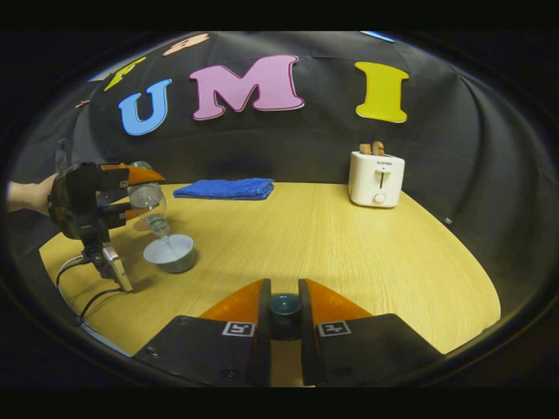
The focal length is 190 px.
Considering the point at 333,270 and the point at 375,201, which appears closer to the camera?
the point at 333,270

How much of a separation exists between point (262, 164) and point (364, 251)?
50.9cm

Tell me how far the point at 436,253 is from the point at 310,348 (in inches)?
14.46

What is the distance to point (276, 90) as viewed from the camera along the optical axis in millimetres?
487

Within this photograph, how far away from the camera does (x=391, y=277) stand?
23.5 cm

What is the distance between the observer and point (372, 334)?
56 mm

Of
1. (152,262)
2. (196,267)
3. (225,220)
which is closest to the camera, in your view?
(152,262)

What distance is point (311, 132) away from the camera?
579mm

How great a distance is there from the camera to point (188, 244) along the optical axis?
27.8 centimetres

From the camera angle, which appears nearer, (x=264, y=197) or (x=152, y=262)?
(x=152, y=262)

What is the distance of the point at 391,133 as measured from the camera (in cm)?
52.0

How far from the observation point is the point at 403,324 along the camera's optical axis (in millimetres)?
59

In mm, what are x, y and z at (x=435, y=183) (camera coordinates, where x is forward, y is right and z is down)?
(584, 628, -141)

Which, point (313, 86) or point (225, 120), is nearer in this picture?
point (313, 86)

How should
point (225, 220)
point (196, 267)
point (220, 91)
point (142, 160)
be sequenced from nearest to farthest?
point (196, 267) → point (225, 220) → point (220, 91) → point (142, 160)

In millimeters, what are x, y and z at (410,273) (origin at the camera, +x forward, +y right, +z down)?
(235, 209, 108)

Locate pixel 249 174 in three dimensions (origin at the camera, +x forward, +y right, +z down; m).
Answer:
(0.716, -0.112, -0.155)

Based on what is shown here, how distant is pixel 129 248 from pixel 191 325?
0.387m

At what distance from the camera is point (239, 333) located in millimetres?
62

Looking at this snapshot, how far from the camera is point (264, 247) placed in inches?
13.15

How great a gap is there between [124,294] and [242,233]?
0.880ft

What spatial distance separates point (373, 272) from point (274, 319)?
21.8 centimetres

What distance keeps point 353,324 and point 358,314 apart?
0.017 m
